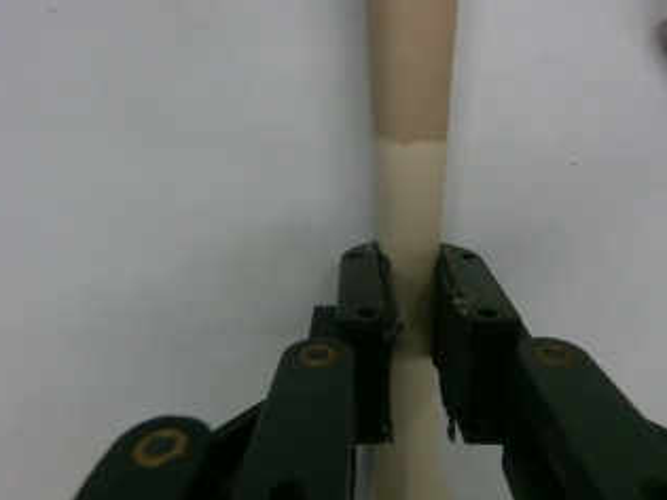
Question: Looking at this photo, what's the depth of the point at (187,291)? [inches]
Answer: 4.2

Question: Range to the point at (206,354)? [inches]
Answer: 4.2

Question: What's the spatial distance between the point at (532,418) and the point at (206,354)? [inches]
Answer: 2.9

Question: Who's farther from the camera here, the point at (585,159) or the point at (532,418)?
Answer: point at (585,159)

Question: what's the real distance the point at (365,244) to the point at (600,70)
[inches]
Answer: 2.8

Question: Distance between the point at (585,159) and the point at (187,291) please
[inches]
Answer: 3.8

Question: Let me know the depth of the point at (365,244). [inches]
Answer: 4.2

